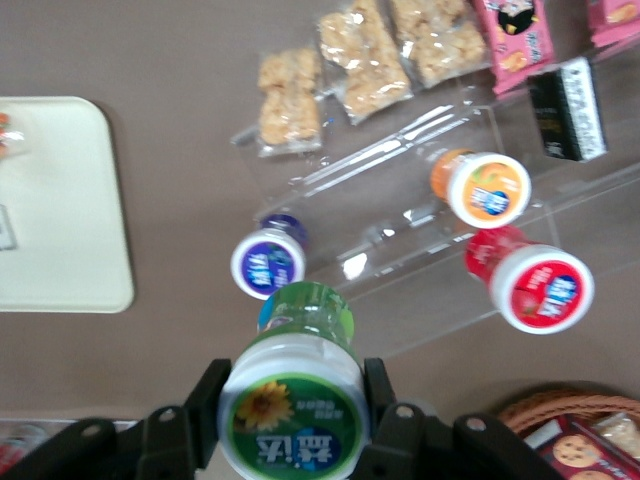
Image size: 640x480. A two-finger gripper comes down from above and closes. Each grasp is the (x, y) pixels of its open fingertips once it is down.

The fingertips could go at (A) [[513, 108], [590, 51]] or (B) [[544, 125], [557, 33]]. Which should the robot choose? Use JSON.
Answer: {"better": "A", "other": "finger_hits_object"}

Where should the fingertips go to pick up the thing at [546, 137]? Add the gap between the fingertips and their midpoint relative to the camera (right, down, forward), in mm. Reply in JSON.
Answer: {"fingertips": [[522, 131], [601, 92]], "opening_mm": 66, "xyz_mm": [195, -106, 315]}

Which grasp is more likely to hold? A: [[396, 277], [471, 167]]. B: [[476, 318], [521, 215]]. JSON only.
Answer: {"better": "B", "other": "misses"}

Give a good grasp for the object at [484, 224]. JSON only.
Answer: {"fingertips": [[466, 289], [562, 228]]}

